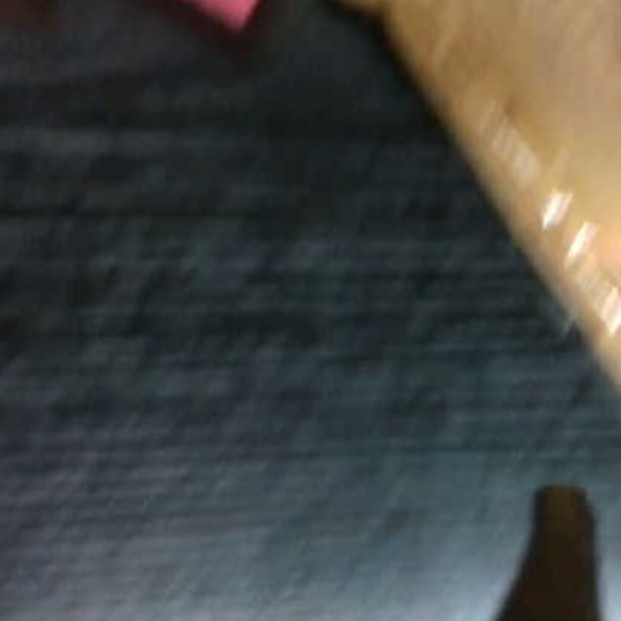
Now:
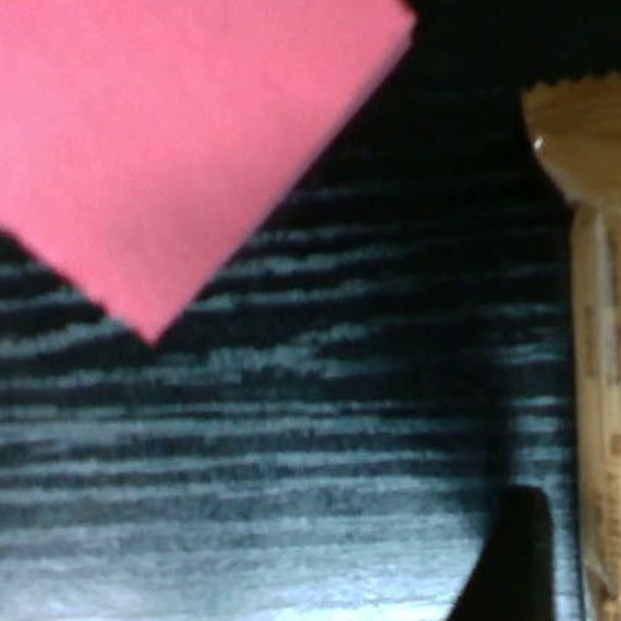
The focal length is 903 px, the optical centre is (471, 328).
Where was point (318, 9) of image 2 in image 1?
out of view
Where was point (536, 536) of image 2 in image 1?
on the gripper
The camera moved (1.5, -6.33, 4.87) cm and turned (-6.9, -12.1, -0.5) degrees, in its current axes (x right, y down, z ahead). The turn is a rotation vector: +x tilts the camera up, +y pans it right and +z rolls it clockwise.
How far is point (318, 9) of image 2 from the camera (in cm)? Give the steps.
Match in image 1: out of view, so can't triangulate
Depth by eye ≈ 8.3 cm
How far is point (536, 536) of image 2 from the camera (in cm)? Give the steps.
Match in image 1: it moves with the camera, so can't triangulate
Depth by eye ≈ 9.7 cm
